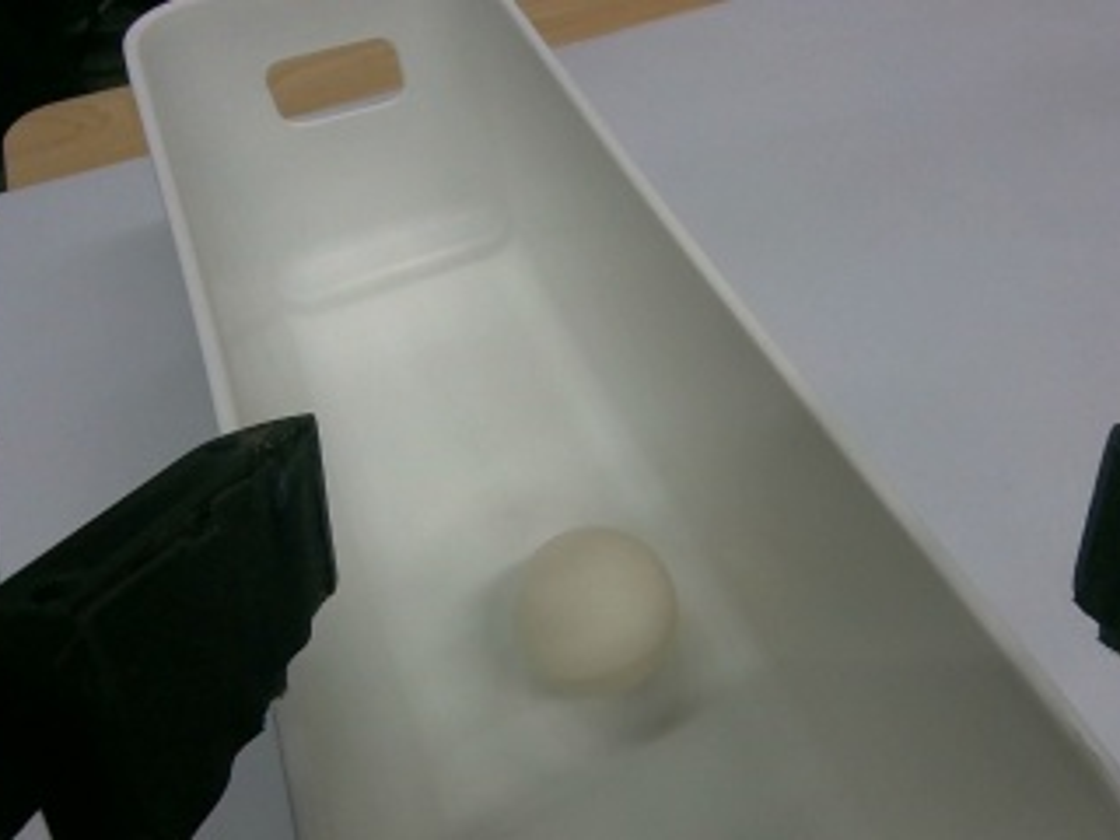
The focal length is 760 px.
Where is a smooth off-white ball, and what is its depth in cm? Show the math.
Pixel: (589, 645)
Opposite edges: (596, 530), (596, 691)
Span in the image = 691 − 530 = 161 px
True span ≈ 3.8 cm
Distance from the camera = focal length × true span / span in the image = 760 × 3.8 / 161 = 17.9 cm
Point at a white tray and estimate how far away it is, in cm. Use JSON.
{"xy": [460, 295], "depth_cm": 27.3}
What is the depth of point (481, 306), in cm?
27.0
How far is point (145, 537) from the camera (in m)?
0.062
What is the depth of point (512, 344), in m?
0.261
